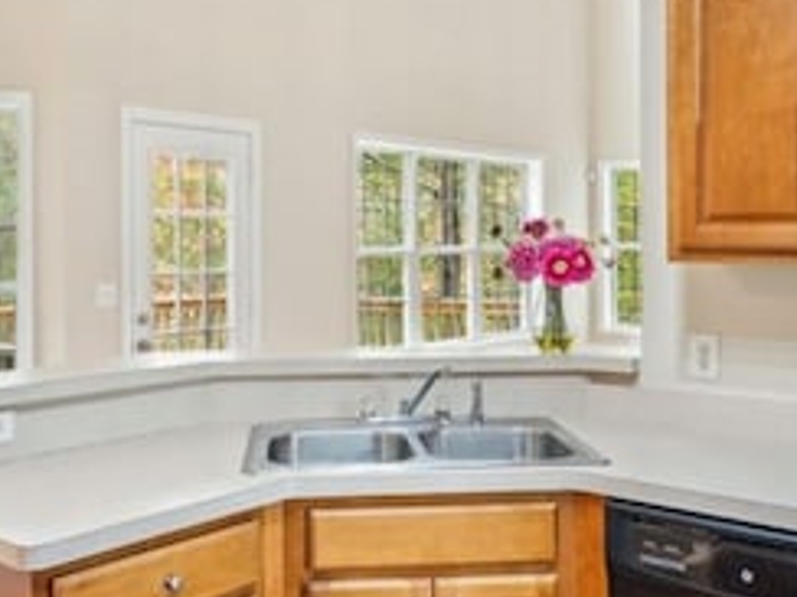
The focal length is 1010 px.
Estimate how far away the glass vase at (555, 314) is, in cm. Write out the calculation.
Edges: (560, 286), (550, 353)
Physical size ≈ 18.9 cm
Apparent size = sqrt((560 - 550)^2 + (353 - 286)^2) = 68 px
Depth = focal length * physical size / apparent size = 1010 * 18.9 / 68 = 280.7 cm
